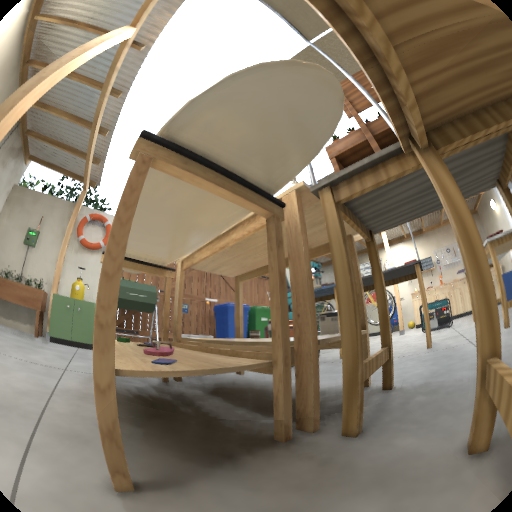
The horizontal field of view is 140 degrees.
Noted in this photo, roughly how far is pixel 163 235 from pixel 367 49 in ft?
3.37

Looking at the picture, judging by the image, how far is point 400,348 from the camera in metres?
1.79

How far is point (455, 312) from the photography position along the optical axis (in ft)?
10.33

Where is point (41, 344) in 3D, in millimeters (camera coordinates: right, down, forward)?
(-2192, 904, 1184)

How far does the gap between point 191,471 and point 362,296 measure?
1.06 meters

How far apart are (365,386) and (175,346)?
107.2cm

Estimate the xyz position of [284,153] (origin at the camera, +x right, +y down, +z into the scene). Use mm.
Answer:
(79, -284, 530)

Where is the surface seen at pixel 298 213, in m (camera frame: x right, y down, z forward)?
(0.156, -0.156, 0.749)

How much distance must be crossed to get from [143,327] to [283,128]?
329.7cm

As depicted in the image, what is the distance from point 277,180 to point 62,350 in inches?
94.62

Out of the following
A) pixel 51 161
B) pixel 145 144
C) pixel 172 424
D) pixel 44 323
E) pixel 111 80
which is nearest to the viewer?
pixel 145 144

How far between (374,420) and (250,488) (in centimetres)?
47.0

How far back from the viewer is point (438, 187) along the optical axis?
0.33 metres

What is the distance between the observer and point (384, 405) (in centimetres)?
55.4

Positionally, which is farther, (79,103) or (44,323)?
(44,323)

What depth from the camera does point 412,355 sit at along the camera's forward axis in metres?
1.28

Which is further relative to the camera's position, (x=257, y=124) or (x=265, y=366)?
(x=265, y=366)

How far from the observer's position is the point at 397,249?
5167mm

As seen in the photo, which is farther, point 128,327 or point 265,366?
point 128,327

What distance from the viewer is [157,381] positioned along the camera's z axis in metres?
1.10

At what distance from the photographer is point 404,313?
181.04 inches

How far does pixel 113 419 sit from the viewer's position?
8.48 inches

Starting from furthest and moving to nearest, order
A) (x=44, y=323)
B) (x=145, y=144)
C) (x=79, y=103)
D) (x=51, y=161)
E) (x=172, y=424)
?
(x=51, y=161), (x=44, y=323), (x=79, y=103), (x=172, y=424), (x=145, y=144)
